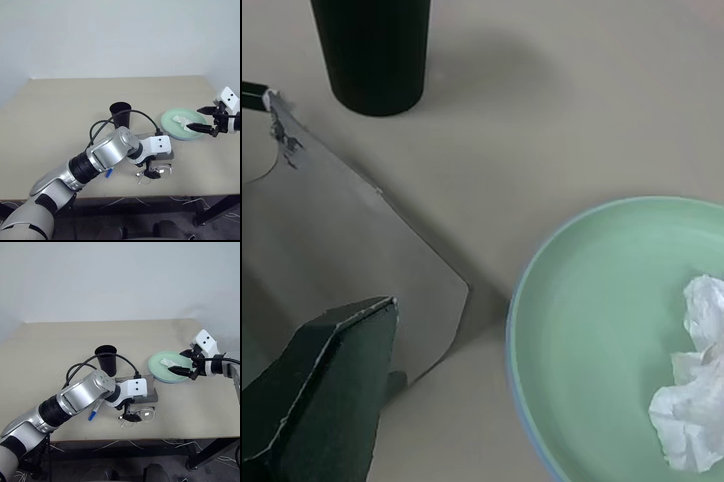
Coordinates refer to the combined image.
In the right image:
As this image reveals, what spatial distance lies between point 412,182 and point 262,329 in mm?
117

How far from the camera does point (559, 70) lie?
1.228 feet

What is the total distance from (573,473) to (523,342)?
57 millimetres

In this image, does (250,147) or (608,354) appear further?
(250,147)

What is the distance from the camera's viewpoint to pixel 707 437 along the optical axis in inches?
8.62

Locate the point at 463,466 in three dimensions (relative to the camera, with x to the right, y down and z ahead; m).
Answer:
(-0.008, 0.095, 0.215)

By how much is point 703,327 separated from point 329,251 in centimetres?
19.1

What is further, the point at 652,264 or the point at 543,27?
the point at 543,27

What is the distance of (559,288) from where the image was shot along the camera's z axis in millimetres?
253

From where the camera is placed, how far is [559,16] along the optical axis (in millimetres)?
413

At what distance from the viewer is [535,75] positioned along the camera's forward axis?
367 millimetres

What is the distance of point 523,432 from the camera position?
0.745ft

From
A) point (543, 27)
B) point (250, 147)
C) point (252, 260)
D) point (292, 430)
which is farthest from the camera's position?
point (543, 27)

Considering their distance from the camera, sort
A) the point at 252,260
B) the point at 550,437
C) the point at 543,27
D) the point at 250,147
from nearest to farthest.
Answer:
the point at 550,437
the point at 252,260
the point at 250,147
the point at 543,27

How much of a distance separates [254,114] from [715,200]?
0.289 metres

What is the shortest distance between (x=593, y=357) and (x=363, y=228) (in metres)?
0.136

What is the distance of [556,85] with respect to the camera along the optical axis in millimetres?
363

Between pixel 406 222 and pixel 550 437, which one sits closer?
pixel 550 437

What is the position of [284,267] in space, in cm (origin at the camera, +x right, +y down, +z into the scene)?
(-9.7, 1.3, 25.5)

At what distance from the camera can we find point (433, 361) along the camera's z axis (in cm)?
23.9

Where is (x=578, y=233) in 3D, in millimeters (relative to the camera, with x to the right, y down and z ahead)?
(50, -4, 268)

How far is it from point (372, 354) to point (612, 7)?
0.424 metres

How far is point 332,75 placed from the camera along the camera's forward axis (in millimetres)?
316
